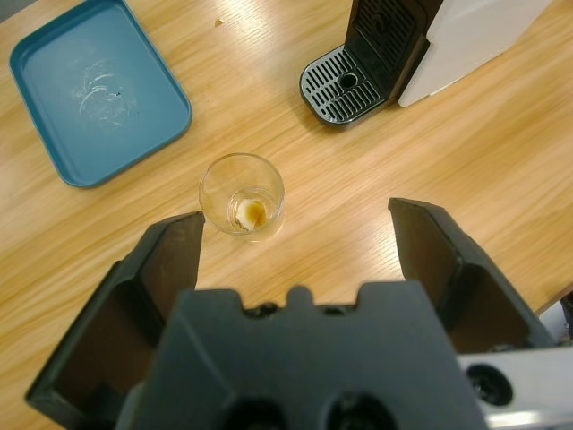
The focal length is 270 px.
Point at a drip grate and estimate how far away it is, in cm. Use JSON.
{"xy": [345, 82], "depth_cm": 29.7}
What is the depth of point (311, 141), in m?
0.311
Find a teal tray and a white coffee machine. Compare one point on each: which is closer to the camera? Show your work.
Teal tray: at (94, 90), depth ≈ 32.2 cm
White coffee machine: at (465, 36), depth ≈ 22.8 cm
Compare the depths: 22.8 < 32.2
Closer to the camera: white coffee machine
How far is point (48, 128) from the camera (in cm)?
31.5
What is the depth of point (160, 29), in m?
0.334
